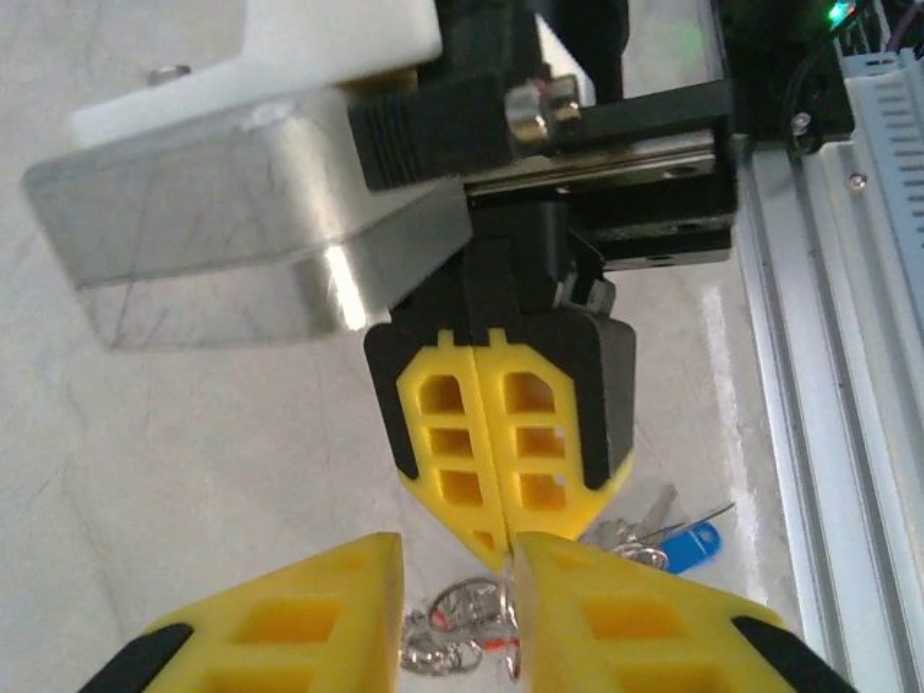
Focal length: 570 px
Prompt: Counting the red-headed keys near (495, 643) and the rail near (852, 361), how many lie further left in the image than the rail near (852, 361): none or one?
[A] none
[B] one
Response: B

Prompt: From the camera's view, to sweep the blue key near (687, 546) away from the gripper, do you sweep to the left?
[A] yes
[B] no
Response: B

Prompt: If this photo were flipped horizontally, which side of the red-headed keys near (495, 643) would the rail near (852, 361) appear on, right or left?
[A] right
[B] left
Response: B

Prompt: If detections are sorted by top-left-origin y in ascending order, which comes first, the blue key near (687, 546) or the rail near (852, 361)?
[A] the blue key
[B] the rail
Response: B

